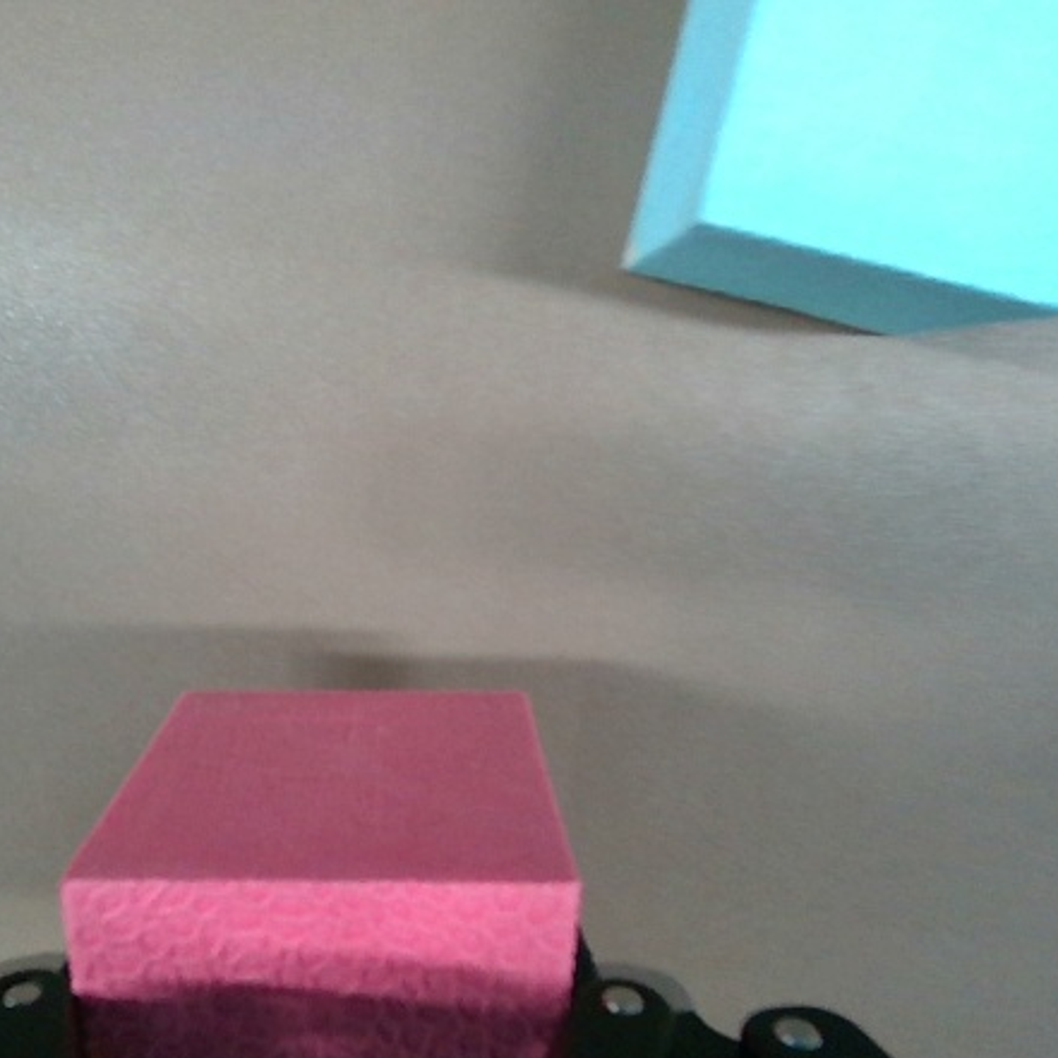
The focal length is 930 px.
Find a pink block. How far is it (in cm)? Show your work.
Location: (320, 900)
Edges: (65, 922), (576, 922)
Size in the image = 576 - 65 = 511 px
True size ≈ 6.0 cm
Depth = focal length * true size / size in the image = 930 * 6.0 / 511 = 10.9 cm
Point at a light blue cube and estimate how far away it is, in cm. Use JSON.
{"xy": [881, 166], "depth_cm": 13.1}
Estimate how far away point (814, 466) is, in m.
0.20
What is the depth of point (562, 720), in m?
0.21
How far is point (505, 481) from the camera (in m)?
0.20
